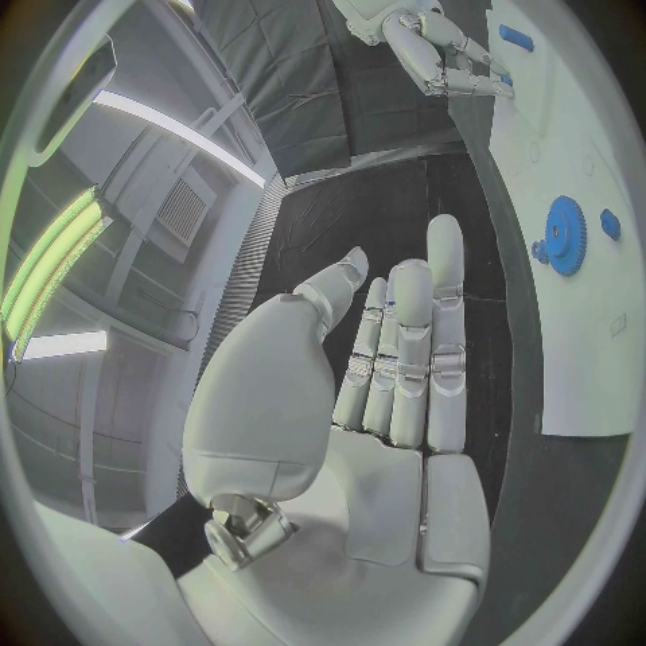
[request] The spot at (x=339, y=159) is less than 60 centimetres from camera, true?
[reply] No
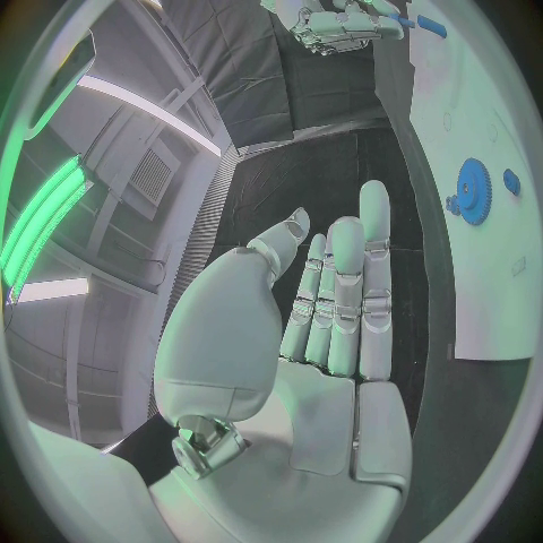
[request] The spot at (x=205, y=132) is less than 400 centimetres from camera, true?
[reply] Yes
